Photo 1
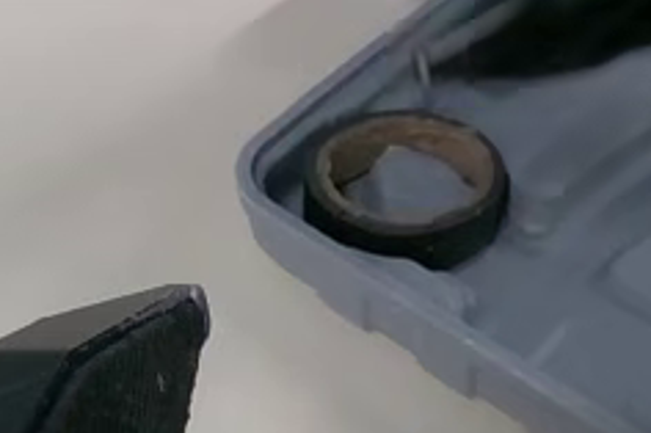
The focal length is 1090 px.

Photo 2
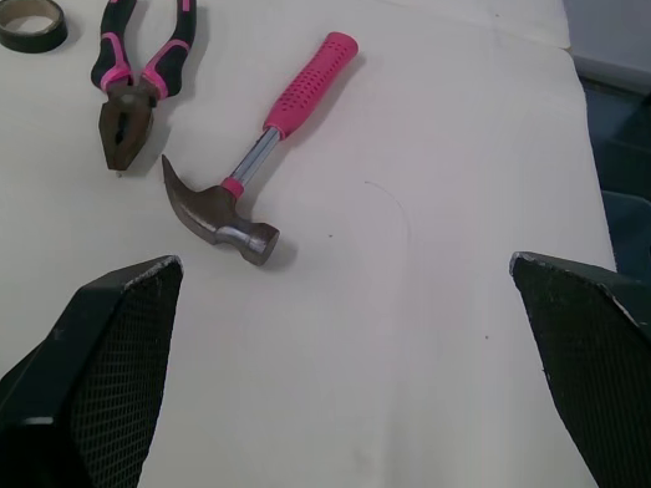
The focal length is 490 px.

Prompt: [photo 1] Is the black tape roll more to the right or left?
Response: right

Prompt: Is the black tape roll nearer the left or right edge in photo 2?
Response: left

